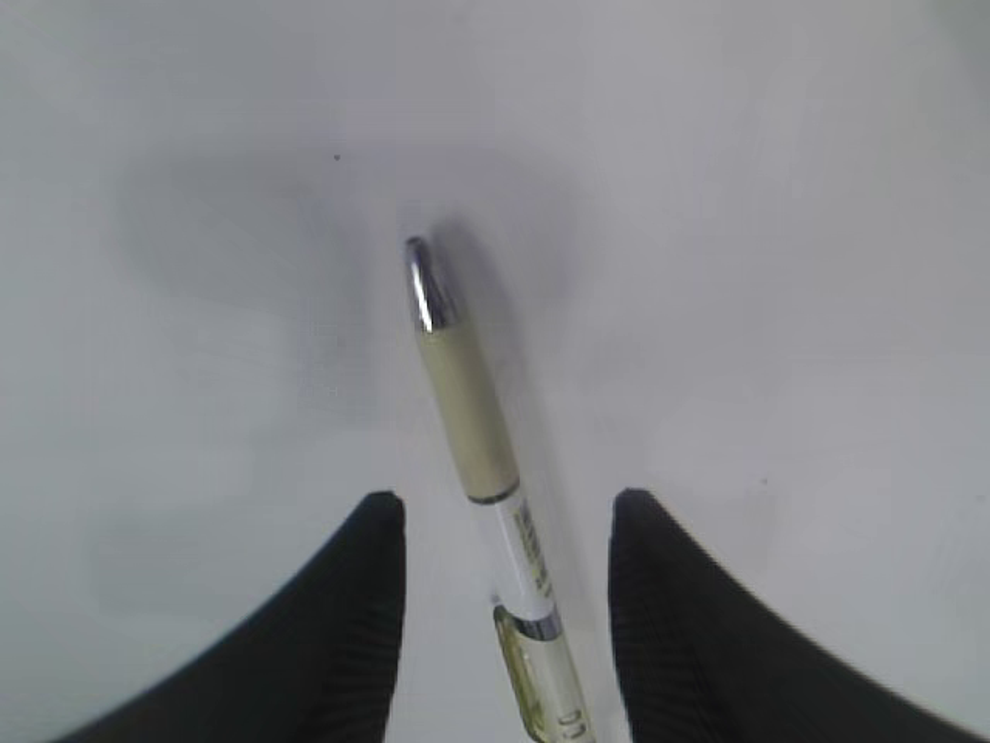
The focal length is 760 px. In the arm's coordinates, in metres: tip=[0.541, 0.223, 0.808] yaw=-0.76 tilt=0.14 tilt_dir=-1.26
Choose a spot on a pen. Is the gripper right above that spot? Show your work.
Pen: at (478, 463)
Spot straight below the gripper: (488, 439)
Gap right in the picture ≈ -0.002 m
Gap up in the picture ≈ -0.006 m
Picture right, in the arm's axes = (cos(yaw), sin(yaw)) = (cos(-0.76), sin(-0.76)) = (0.725, -0.689)
Picture up, in the arm's axes = (-sin(yaw), cos(yaw)) = (0.689, 0.725)
Move = gap right * picture right + gap up * picture up = -0.002 * (0.725, -0.689) + (-0.006) * (0.689, 0.725) = (-0.006, -0.003) m
Target = tip + move = (0.541, 0.223) + (-0.006, -0.003) = (0.535, 0.220) m
Distance to move = sqrt((-0.006)^2 + (-0.003)^2) = 0.007 m
Lined up (within 0.02 m)? 0.007 < 0.02, so yes
